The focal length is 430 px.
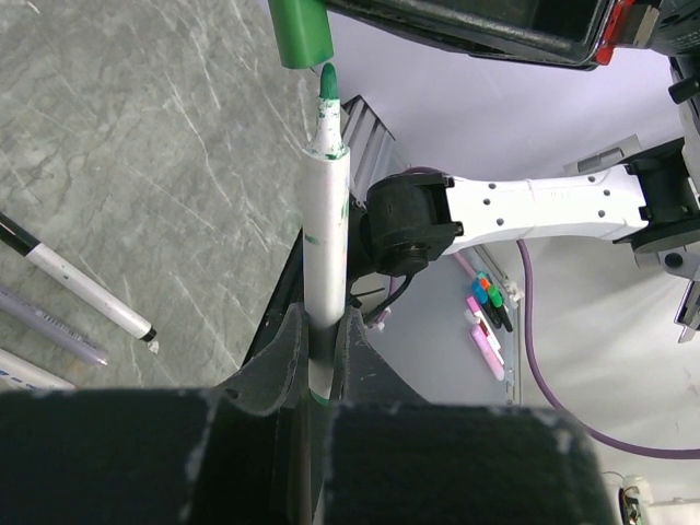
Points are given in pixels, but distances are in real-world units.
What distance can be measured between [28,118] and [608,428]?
1654mm

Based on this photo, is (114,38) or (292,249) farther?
(292,249)

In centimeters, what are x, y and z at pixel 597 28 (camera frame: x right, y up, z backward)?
(6.2, 5.9, -10.6)

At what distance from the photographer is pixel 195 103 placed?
1.319ft

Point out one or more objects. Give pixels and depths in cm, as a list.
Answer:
- green cap (300, 30): 9.0 cm

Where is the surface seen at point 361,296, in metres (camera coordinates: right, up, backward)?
(0.015, -0.036, -0.490)

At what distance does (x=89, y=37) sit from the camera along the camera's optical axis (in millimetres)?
338

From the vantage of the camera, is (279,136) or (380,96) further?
(380,96)

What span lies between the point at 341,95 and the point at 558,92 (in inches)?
12.13

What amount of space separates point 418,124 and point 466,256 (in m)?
0.249

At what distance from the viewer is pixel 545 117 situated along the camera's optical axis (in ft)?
2.023

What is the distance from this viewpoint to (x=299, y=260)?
1.463ft

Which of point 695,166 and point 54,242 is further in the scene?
point 695,166

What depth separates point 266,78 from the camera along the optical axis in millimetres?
494

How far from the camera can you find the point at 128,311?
29.3 cm

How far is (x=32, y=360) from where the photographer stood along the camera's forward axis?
25.1 cm

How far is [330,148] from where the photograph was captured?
0.101m

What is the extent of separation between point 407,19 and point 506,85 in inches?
22.47
